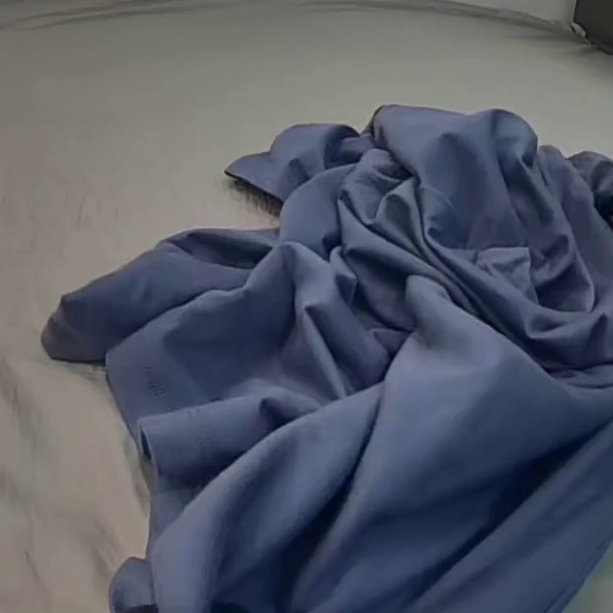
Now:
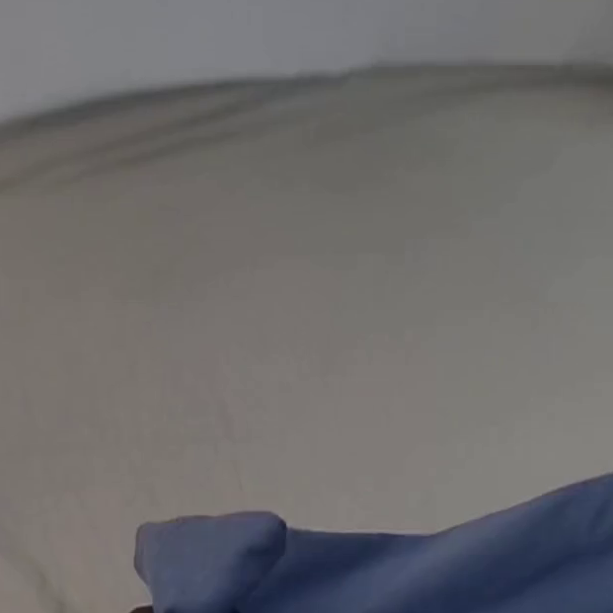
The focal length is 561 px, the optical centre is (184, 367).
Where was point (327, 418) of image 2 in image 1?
[168, 114]
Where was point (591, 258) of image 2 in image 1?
[395, 83]
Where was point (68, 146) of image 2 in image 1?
[49, 7]
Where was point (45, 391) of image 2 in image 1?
[8, 104]
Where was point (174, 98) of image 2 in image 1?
out of view
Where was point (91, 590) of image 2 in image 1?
[15, 161]
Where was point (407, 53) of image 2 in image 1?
out of view
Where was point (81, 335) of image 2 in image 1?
[36, 86]
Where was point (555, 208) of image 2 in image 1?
[388, 63]
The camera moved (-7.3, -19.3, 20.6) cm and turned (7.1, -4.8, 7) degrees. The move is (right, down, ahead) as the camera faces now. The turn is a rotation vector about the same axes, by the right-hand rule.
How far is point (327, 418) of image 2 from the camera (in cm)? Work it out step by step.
Match in image 1: (168, 114)
Lens distortion: too large to triangulate
Estimated depth ≈ 28.9 cm
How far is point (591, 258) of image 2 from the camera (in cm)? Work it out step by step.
Match in image 1: (395, 83)
Lens distortion: too large to triangulate
Estimated depth ≈ 36.2 cm
